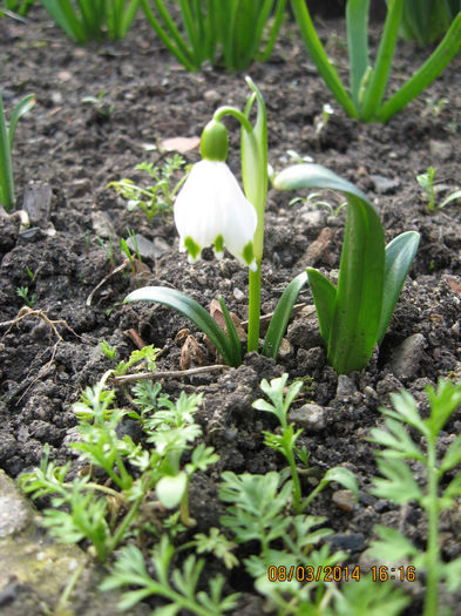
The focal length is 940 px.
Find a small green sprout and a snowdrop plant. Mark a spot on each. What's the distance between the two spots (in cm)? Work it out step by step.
Small green sprout: at (290, 440), depth ≈ 21.0 cm
Snowdrop plant: at (228, 230), depth ≈ 20.4 cm
Difference in the image plane ≈ 4.8 cm
Depth difference = 21.0 - 20.4 = 0.6 cm
Straight-line distance = √(difference in the image plane² + depth difference²) = √(4.8² + 0.6²) = 4.8 cm
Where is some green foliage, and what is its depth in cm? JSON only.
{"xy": [358, 273], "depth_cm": 22.6}
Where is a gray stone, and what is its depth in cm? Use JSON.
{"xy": [407, 357], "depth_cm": 25.1}
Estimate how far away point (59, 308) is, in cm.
28.6
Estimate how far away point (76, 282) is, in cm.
29.6
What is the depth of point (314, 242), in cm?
30.1
